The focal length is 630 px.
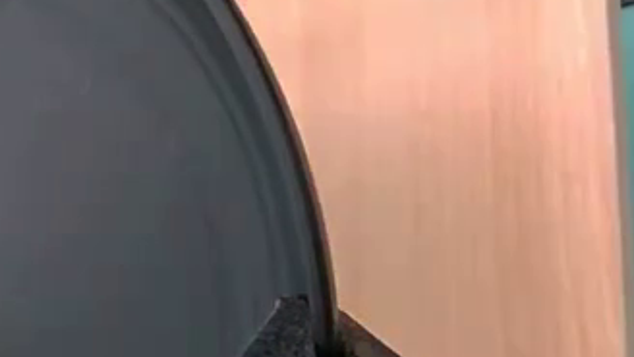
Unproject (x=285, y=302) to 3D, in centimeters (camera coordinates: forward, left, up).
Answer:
(10.3, 0.6, -2.1)

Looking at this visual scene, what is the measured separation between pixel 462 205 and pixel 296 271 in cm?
7.0

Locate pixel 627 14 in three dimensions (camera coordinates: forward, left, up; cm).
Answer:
(28.6, -13.1, 7.0)

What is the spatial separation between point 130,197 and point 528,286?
0.307ft

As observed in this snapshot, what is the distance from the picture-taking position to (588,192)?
0.146 metres

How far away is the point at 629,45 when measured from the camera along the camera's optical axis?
28.4cm

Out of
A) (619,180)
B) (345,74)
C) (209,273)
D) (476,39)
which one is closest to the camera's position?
(209,273)

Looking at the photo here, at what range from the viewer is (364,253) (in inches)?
7.10

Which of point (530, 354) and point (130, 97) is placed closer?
point (130, 97)

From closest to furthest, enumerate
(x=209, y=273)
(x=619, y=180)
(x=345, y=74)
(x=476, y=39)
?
(x=209, y=273) → (x=619, y=180) → (x=476, y=39) → (x=345, y=74)

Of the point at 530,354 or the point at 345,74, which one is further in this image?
the point at 345,74

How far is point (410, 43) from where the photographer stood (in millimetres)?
180

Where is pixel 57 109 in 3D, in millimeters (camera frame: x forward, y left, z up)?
(134, 58, 16)

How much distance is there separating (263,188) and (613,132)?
8.2cm

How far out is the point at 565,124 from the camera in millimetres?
151

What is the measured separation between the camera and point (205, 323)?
12.3cm

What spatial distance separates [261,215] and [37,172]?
6.1 cm

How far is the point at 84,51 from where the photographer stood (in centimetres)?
12.9

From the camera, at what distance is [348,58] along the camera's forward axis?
0.635 feet

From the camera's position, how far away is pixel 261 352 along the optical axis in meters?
0.081

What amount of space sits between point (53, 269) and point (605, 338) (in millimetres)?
124

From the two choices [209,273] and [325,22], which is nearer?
[209,273]

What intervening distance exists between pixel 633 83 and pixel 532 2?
0.145 meters
